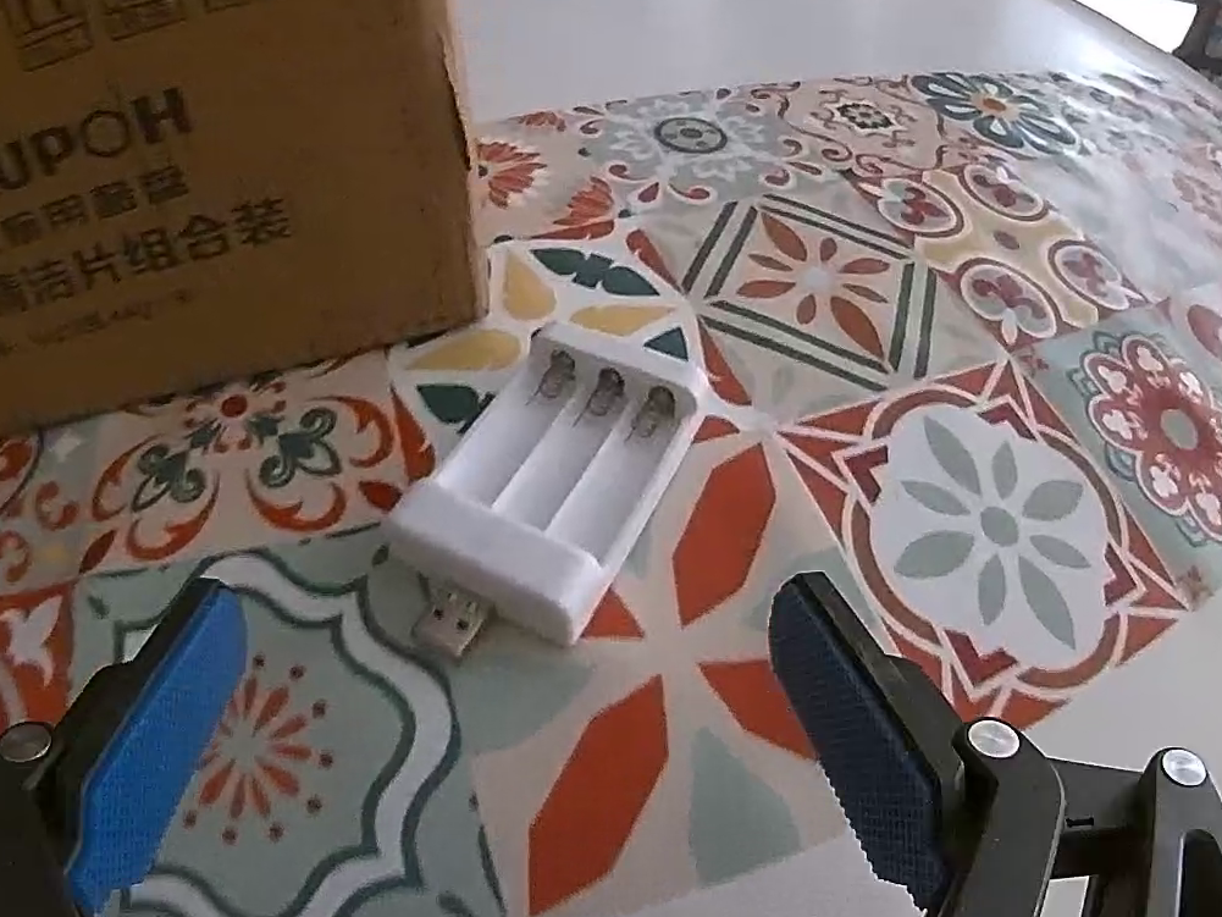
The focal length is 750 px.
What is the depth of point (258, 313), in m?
0.19
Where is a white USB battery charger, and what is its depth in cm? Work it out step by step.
Pixel: (530, 518)
Endpoints: (460, 445), (632, 545)
Span in the image = √((632 − 460)² + (545 − 445)²) = 199 px
Physical span ≈ 4.6 cm
Distance = focal length × physical span ÷ span in the image = 750 × 4.6 ÷ 199 = 17.3 cm
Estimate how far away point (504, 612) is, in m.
0.15
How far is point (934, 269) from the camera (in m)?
0.22
